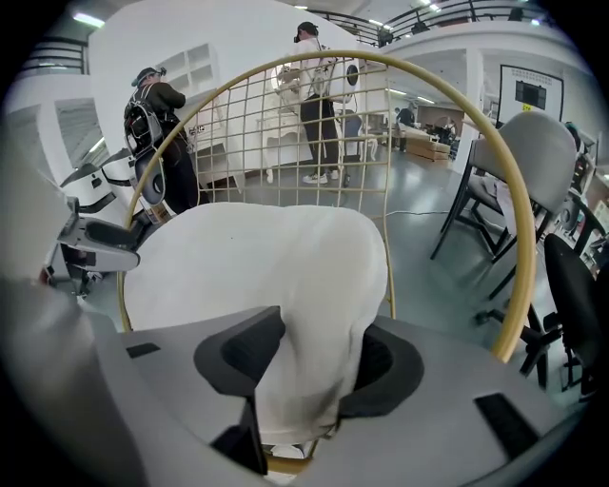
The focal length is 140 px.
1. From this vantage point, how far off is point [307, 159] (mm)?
approximately 2006 mm
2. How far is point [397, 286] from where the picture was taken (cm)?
approximately 59 cm
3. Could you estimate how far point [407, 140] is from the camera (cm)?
approximately 254 cm
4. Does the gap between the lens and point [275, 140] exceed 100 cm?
yes
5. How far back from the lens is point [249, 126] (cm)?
approximately 152 cm
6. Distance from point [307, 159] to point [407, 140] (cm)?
approximately 263 cm
